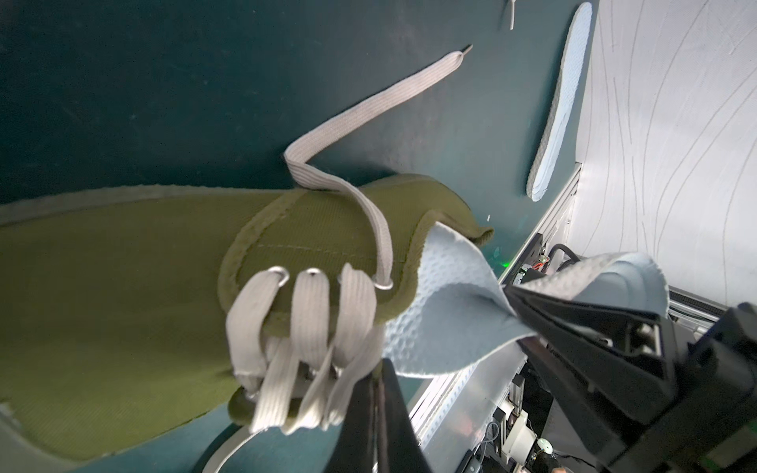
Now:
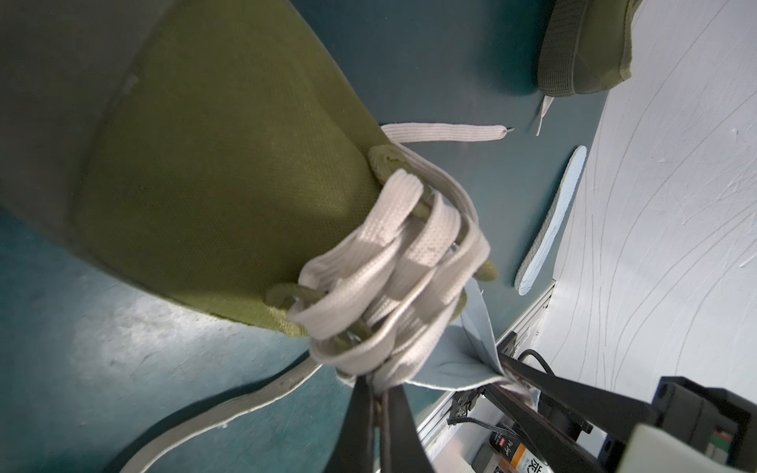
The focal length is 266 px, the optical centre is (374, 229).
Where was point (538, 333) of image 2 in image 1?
[570, 221]
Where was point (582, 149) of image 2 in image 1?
[585, 7]
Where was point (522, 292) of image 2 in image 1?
[536, 198]
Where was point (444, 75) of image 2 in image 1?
[360, 32]
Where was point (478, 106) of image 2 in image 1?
[419, 40]
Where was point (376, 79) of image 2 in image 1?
[276, 88]
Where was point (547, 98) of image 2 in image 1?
out of view
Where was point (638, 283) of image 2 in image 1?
[677, 140]
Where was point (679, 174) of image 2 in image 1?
out of view
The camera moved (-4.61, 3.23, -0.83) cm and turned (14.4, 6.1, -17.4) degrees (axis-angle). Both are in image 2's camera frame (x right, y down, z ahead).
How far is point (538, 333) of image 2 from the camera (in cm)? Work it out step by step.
In image 1: (570, 221)
Lens distortion: small
Without the rotation = (570, 221) rotated by (-14.4, -6.1, 17.4) degrees = (522, 341)
Shift in x = 522 - 538 = -16 px
Pixels from centre = 522 - 374 = 148 px
Depth = (focal length * move right - pixels from centre * move ahead) / shift = (266 * (-4.61) - 148 * (-0.83)) / (-16) = (-1226.26 - (-122.84)) / (-16) = -1103.42 / (-16) = 69.0 cm
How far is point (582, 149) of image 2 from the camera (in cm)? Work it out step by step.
In image 1: (585, 7)
Lens distortion: small, but non-square pixels can throw off triangulation
Estimated depth: about 40.9 cm
